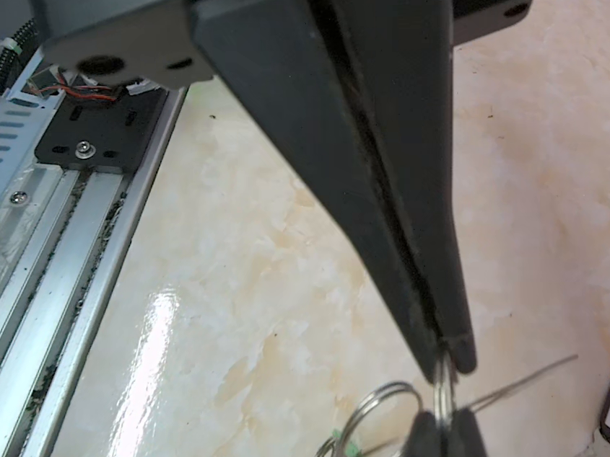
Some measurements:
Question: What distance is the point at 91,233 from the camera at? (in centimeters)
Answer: 40.5

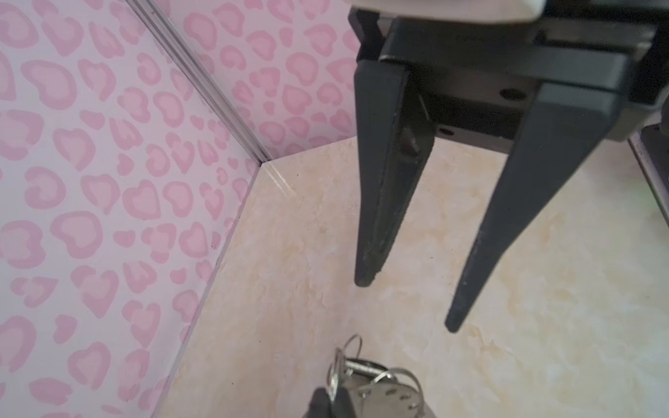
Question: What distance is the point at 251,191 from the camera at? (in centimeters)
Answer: 83.4

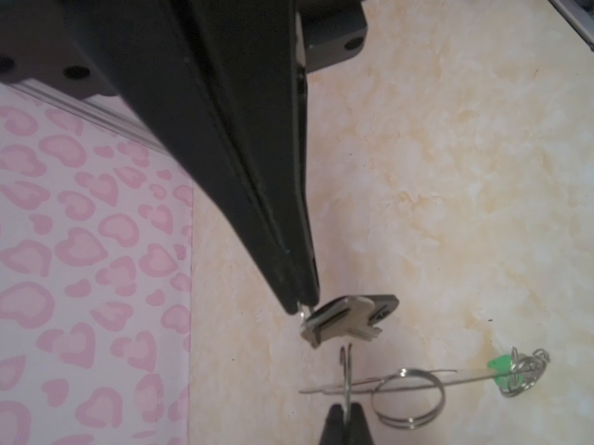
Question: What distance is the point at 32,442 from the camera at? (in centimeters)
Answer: 47.8

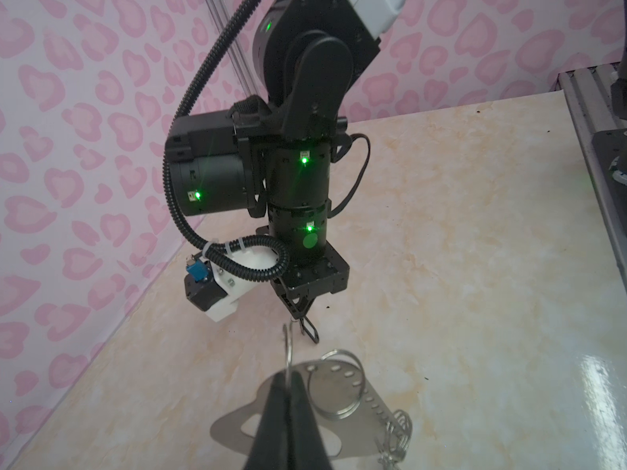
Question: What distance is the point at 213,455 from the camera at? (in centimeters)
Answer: 30.4

